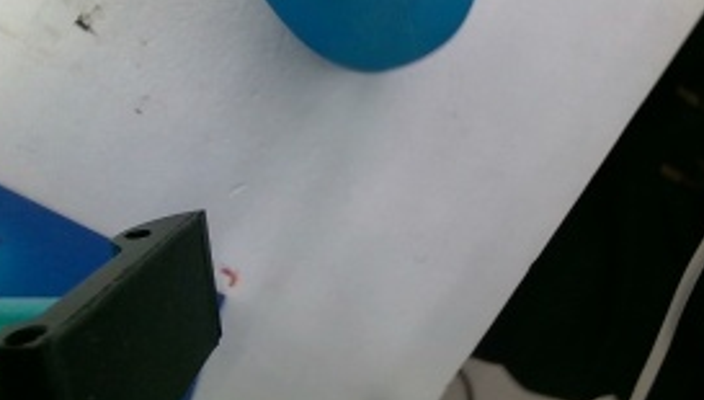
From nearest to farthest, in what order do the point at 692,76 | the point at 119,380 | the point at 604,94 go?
1. the point at 119,380
2. the point at 604,94
3. the point at 692,76

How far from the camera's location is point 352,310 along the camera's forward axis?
1.038ft

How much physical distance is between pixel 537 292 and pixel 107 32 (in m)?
0.317

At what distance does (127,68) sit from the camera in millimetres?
276

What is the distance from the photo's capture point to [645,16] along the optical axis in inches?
11.24

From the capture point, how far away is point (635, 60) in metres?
0.292

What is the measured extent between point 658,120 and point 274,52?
30.4 cm

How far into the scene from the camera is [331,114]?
28.8 centimetres

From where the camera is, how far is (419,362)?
1.078 ft

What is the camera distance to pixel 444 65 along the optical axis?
286mm

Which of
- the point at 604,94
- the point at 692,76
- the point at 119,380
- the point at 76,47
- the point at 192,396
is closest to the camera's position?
the point at 119,380

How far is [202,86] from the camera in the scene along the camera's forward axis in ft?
0.920

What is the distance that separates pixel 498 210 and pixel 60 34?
22.9cm

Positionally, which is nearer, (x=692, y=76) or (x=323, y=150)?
(x=323, y=150)

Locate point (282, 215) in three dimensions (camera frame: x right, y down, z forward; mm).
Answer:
(-35, 8, 299)

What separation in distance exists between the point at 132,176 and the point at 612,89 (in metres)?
0.253

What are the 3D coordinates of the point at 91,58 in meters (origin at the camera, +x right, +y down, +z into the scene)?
(-0.117, -0.064, 0.274)

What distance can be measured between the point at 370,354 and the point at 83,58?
0.209 metres

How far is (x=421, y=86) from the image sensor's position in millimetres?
288

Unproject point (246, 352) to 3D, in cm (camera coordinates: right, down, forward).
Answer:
(-5.7, 8.4, 31.7)

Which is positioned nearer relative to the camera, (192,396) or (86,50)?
(86,50)

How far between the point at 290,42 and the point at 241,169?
0.219ft

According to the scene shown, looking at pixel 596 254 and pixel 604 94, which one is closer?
pixel 604 94
